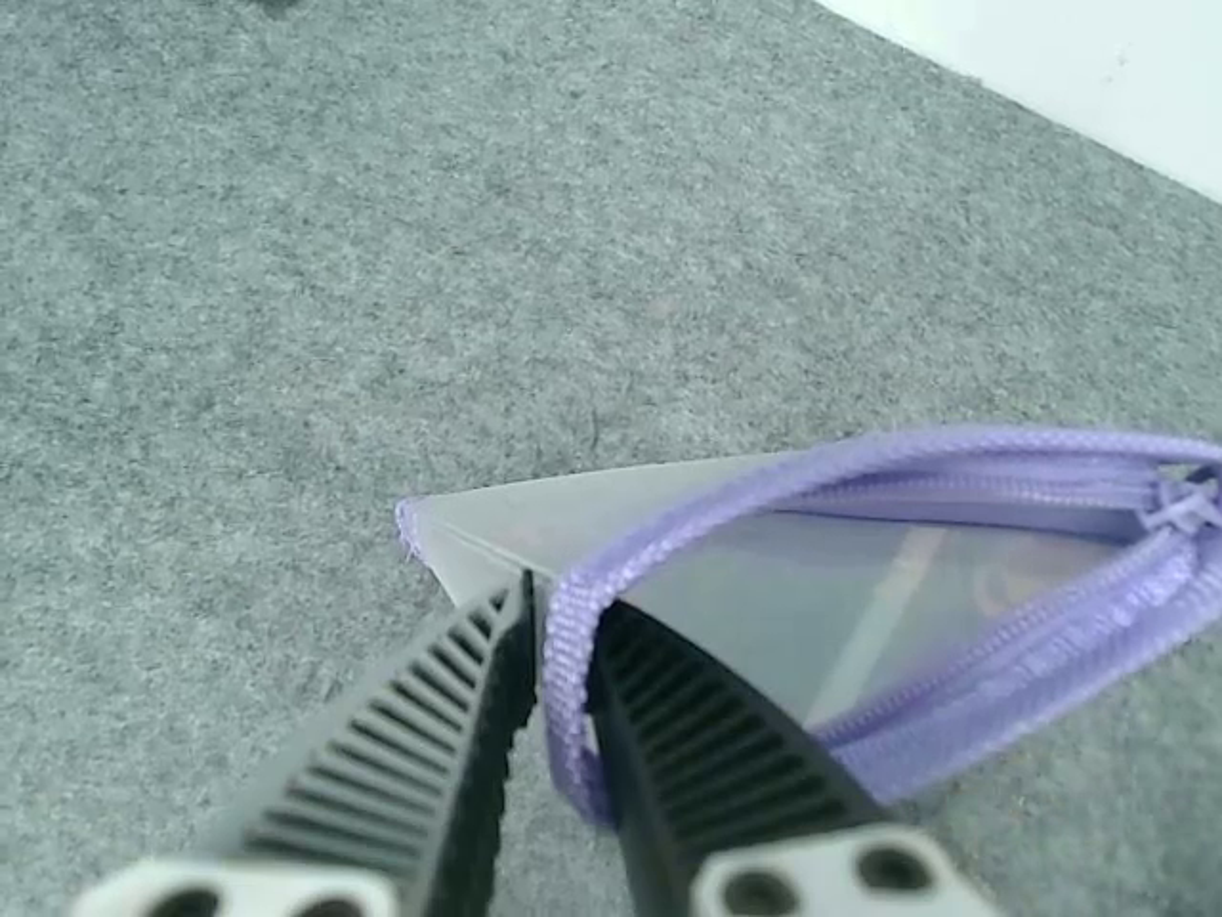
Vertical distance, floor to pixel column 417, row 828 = 205 millimeters
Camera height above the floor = 296 millimeters
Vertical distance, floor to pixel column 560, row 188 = 0 millimeters
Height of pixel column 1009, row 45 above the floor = 22 millimeters
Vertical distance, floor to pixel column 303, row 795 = 200 millimeters
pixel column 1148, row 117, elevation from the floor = 21 millimeters
